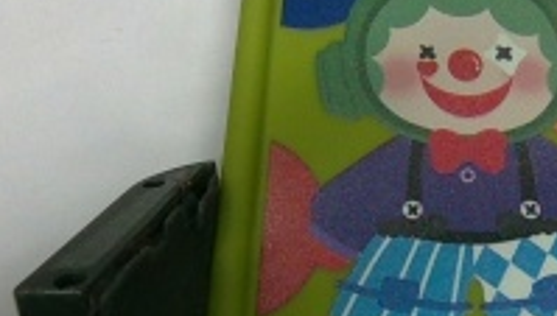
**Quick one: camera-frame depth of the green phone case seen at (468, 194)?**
It's 83 mm away.

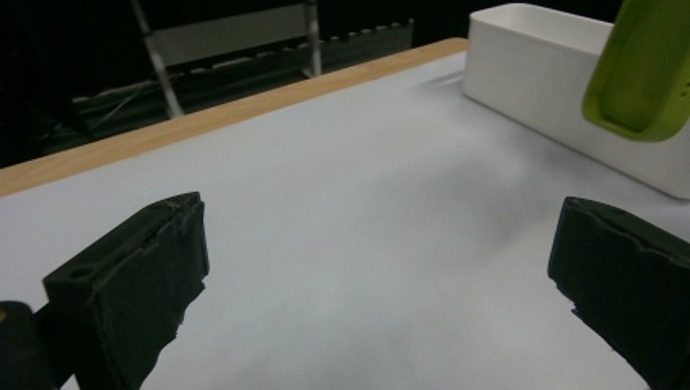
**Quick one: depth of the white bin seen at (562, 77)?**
It's 335 mm away.

